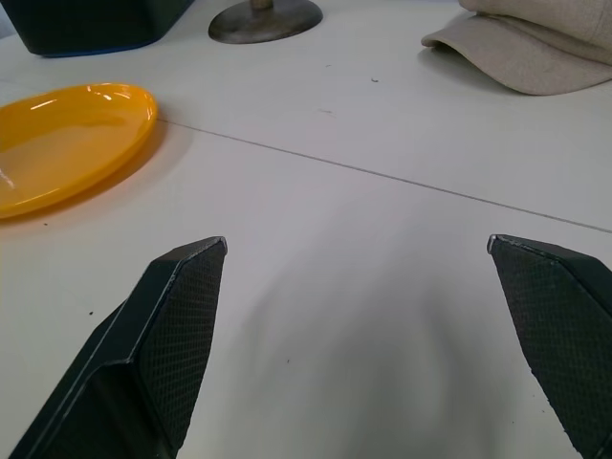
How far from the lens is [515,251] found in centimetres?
9.1

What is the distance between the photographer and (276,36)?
468mm

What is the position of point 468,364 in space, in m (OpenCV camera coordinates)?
(0.066, 0.054, 0.149)

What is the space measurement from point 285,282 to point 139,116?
0.776 feet

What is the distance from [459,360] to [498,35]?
29.8cm

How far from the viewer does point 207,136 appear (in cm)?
32.6

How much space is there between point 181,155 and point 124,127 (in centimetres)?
7.4

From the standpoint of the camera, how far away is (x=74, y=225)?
0.826 ft

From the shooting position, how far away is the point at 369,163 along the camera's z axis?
0.27 meters

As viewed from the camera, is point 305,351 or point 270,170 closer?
point 305,351

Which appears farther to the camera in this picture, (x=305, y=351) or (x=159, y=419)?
(x=305, y=351)

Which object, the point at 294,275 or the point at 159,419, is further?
the point at 294,275

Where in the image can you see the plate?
(67,144)

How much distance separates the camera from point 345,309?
18.0 cm

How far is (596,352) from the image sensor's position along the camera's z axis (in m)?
0.07

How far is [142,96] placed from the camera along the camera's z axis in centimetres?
35.0

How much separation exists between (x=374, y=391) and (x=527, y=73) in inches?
11.93

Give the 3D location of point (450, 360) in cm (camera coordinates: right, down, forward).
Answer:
(6.1, 5.4, 15.2)
